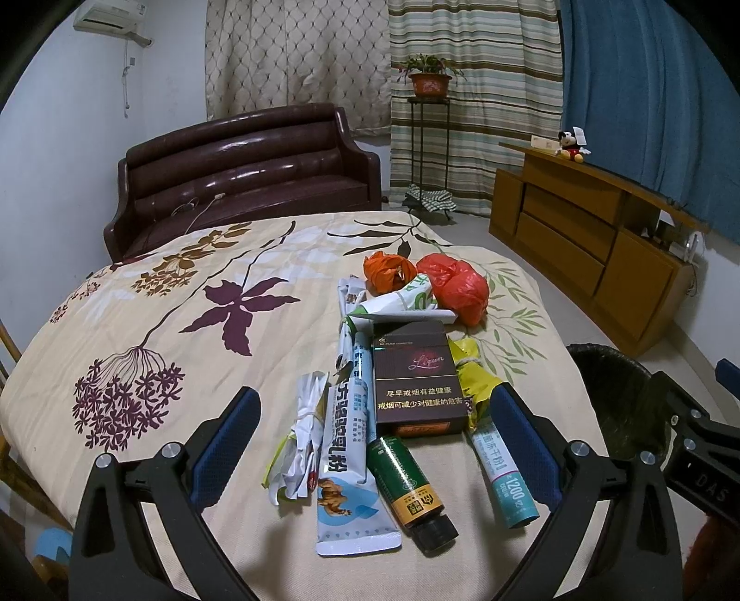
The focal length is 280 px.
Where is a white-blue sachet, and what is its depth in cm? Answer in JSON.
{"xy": [347, 463], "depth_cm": 13.0}
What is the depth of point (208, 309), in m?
0.275
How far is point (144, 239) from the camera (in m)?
1.273
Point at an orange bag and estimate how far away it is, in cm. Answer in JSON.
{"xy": [386, 273], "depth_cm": 26.8}
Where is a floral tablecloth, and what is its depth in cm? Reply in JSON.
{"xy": [194, 352], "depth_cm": 22.2}
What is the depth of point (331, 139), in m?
1.999
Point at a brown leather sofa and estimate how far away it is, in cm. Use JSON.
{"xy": [245, 185], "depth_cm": 176.1}
